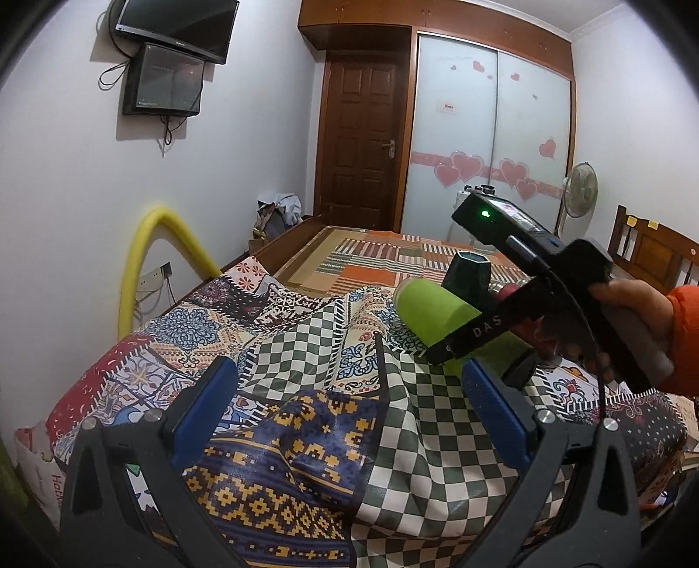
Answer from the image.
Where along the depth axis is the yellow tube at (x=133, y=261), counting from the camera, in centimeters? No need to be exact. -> 78 centimeters.
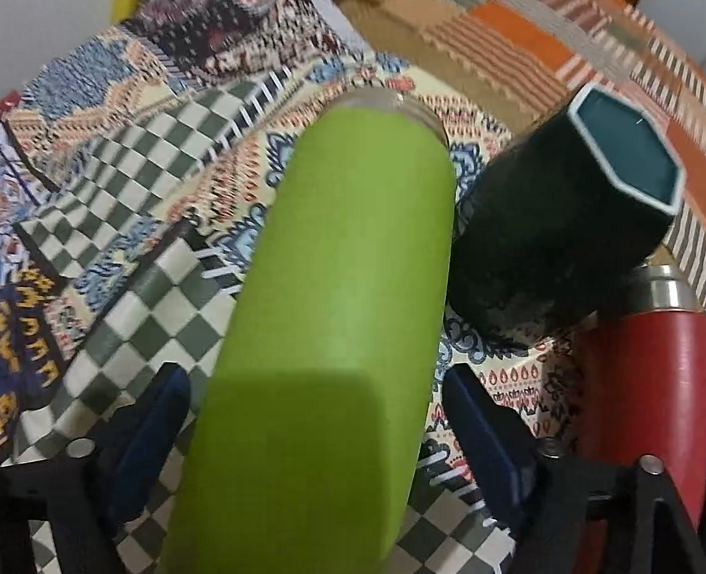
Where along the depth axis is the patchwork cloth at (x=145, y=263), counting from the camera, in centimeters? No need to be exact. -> 13 centimeters.
